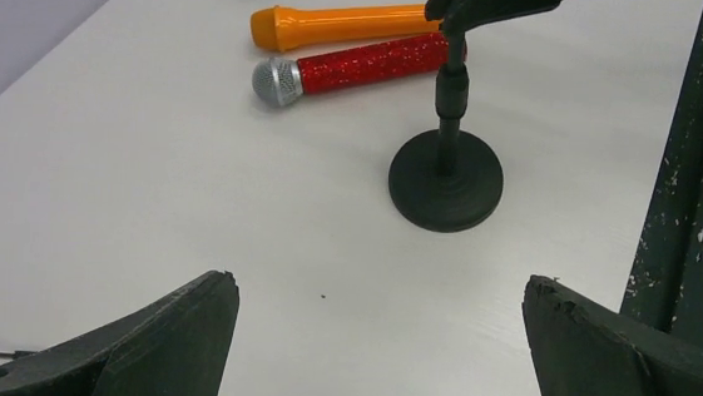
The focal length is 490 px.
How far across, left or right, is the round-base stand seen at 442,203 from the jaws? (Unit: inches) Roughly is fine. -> 2 to the right
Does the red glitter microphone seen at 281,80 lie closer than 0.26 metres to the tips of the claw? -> no
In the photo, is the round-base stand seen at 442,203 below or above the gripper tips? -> above
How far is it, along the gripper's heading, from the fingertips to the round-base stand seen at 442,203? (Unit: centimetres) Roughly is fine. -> 22
